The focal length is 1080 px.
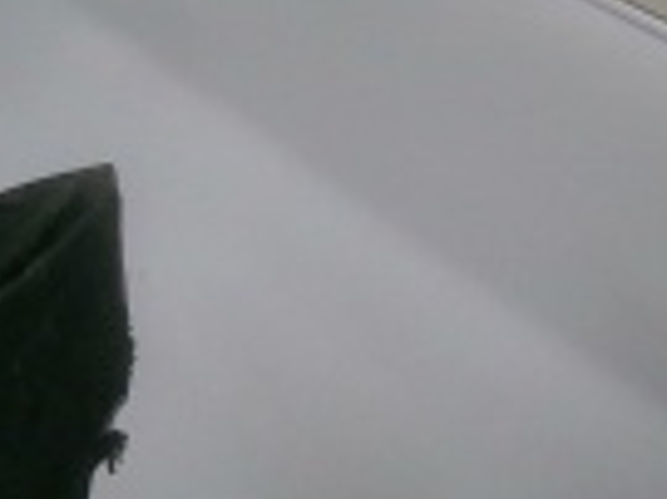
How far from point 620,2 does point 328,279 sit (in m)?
0.103

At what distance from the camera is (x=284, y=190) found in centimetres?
23.7

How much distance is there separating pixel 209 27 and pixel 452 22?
0.061 metres

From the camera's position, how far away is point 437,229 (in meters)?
0.225

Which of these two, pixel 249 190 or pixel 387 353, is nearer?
pixel 387 353

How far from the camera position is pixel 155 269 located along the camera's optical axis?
22.8 centimetres

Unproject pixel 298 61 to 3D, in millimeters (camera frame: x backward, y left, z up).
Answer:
(-261, 8, 46)

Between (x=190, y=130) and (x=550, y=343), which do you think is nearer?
(x=550, y=343)

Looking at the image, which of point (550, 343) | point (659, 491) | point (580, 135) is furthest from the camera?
point (580, 135)

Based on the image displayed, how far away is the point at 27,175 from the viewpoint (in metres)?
0.249

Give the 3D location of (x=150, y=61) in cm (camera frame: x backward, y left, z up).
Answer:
(-26.7, 4.4, 4.6)

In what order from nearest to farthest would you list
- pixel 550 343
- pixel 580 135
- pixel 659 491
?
pixel 659 491
pixel 550 343
pixel 580 135

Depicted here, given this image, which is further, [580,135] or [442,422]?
[580,135]

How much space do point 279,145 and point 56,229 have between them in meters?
0.164

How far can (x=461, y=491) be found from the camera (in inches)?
7.49

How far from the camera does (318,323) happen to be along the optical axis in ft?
0.706

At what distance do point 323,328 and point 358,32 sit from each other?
87mm

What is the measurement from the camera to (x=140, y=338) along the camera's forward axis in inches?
8.60

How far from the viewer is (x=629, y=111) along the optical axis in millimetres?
239

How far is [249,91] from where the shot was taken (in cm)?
25.6

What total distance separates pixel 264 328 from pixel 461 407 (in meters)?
0.043

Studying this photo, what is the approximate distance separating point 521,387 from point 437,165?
5.8 centimetres

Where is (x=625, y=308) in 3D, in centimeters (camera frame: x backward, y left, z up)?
(-20.8, -5.8, -1.2)
